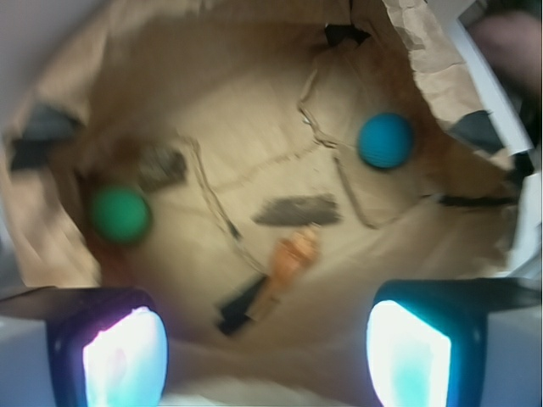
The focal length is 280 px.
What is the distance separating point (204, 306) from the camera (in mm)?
223

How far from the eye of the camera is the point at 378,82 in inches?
8.95

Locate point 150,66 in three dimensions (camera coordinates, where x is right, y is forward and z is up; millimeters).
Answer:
(-76, 191, 99)

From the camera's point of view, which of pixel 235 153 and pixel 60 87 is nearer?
pixel 60 87

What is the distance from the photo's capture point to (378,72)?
0.739 feet

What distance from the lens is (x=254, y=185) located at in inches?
9.11

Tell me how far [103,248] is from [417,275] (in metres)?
0.216

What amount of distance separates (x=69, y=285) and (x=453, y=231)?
218 mm

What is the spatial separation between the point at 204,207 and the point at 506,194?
0.639 ft

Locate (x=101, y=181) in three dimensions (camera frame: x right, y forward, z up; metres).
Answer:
(-0.127, 0.222, 0.021)

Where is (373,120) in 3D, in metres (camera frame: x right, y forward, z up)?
(0.088, 0.210, 0.066)

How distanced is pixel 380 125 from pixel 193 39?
150 millimetres

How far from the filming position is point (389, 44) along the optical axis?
0.207m

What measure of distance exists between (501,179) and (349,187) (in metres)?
0.110

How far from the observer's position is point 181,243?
0.227m

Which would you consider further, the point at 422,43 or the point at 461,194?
the point at 461,194

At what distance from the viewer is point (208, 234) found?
22.8 cm

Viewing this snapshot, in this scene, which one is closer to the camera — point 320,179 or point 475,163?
point 475,163

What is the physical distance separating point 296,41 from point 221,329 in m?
0.244

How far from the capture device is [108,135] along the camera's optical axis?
214mm

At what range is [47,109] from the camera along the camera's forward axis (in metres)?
0.141
